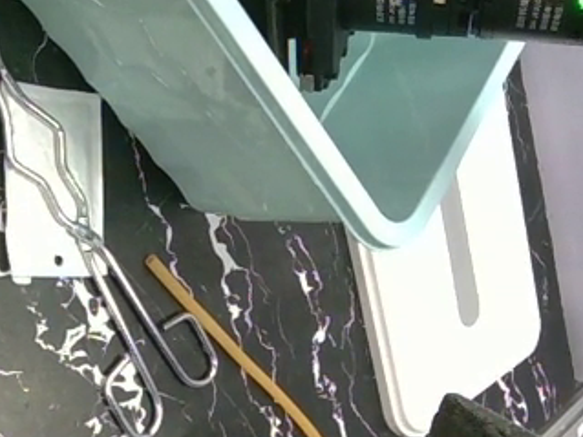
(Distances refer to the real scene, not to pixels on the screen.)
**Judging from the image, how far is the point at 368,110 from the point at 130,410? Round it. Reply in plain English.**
It's about 22 centimeters.

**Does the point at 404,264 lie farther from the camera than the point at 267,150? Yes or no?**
yes

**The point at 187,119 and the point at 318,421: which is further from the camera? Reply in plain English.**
I'd go with the point at 318,421.

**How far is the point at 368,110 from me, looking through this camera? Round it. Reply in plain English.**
Roughly 48 centimeters from the viewpoint.

